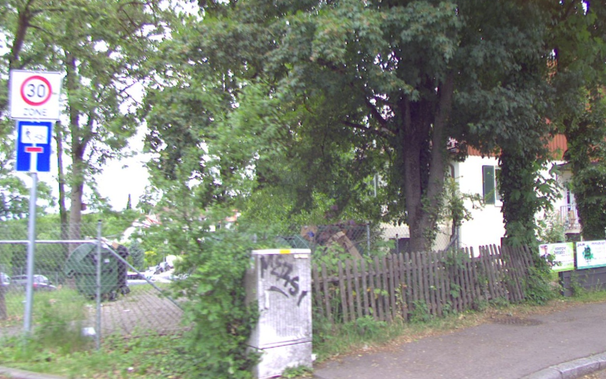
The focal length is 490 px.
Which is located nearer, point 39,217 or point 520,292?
point 520,292

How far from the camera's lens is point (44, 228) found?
22.9m

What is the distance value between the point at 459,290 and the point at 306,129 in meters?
4.72

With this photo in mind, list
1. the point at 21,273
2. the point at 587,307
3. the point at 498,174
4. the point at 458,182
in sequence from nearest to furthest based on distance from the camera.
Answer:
the point at 587,307
the point at 498,174
the point at 458,182
the point at 21,273

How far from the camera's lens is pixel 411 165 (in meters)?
7.95

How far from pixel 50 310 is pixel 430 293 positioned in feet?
23.0

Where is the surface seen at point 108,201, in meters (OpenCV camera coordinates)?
(-1.88, 0.11, 4.77)

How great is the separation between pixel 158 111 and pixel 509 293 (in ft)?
19.9

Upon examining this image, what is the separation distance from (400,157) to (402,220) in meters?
1.03

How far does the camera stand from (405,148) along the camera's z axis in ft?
26.6

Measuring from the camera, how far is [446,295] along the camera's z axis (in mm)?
7175

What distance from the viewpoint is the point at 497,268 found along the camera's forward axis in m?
7.68

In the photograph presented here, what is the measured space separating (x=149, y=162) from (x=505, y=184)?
662 centimetres

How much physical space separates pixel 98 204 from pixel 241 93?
1.81m

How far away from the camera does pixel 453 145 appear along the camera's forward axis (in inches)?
306

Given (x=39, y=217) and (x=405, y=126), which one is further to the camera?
(x=39, y=217)

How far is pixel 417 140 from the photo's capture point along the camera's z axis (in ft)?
26.0

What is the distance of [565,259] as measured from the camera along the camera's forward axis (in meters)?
8.80

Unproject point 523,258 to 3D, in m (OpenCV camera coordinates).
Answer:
(3.65, 1.10, 8.13)

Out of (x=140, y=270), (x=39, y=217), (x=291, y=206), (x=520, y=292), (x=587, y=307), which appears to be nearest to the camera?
(x=140, y=270)

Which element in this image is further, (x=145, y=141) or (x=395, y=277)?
(x=395, y=277)

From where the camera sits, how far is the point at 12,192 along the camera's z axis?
204 feet

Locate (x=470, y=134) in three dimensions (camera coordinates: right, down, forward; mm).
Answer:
(2493, -778, 7377)
